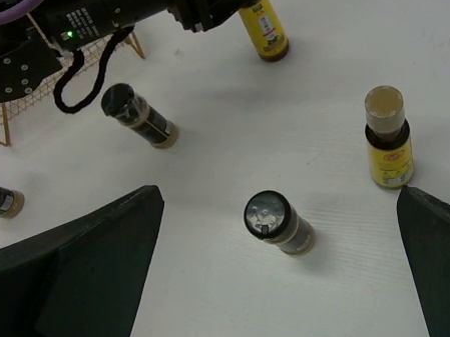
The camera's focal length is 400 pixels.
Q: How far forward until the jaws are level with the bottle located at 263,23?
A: 12.8in.
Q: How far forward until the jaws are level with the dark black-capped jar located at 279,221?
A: 3.0in.
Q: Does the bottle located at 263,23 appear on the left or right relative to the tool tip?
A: Left.
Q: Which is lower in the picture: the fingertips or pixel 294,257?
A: Pixel 294,257.
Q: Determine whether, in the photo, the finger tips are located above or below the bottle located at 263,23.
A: Below.
